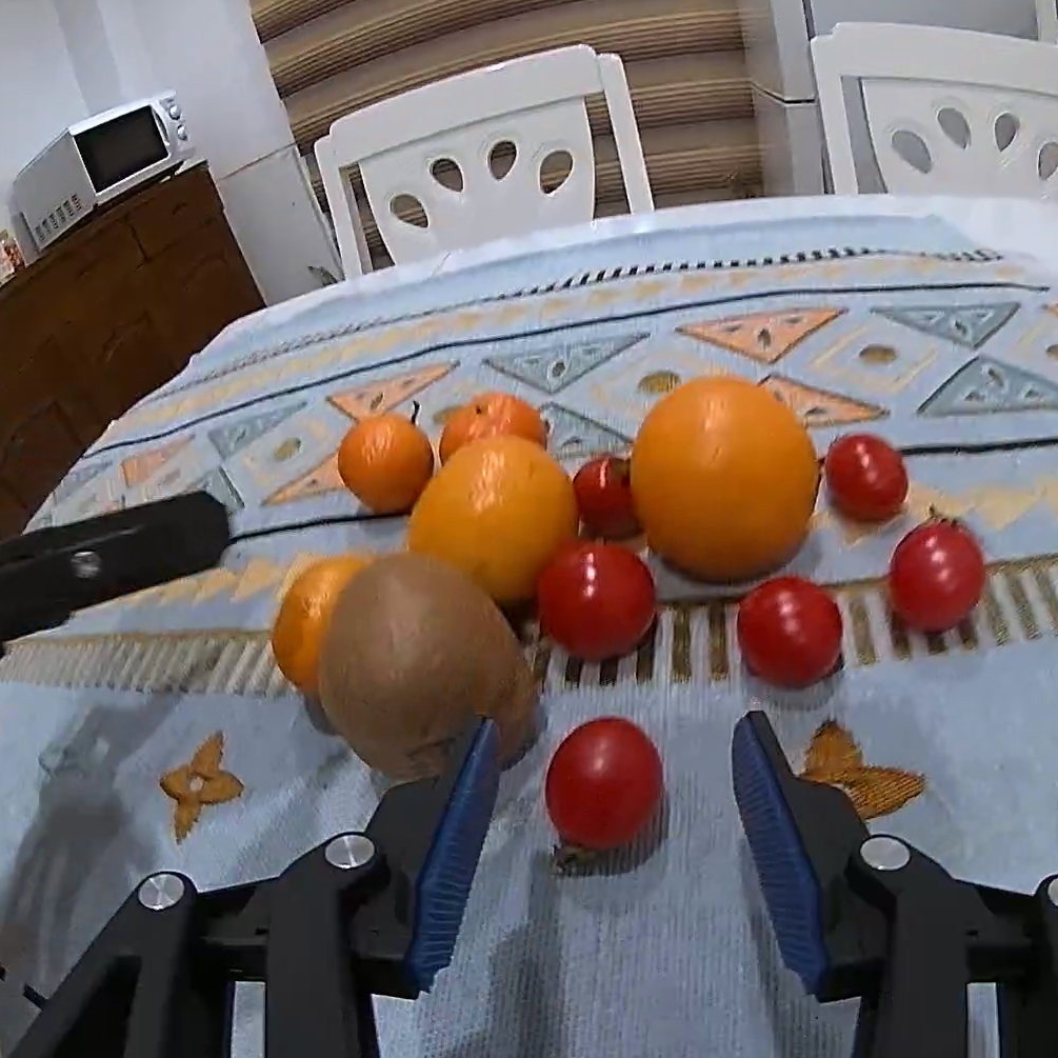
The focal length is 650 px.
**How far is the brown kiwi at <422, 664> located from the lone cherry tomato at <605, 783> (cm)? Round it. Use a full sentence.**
The real-world distance between the brown kiwi at <422, 664> and the lone cherry tomato at <605, 783> is approximately 5 cm.

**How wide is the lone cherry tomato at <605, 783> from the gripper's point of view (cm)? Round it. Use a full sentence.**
The physical width of the lone cherry tomato at <605, 783> comes out to 3 cm.

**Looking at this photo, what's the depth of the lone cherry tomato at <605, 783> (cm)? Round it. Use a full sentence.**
In camera coordinates, the lone cherry tomato at <605, 783> has a depth of 14 cm.

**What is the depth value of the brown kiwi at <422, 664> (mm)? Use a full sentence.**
The brown kiwi at <422, 664> lies at roughly 139 mm from the camera.

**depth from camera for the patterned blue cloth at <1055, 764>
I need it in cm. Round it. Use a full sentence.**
The patterned blue cloth at <1055, 764> lies at roughly 13 cm from the camera.

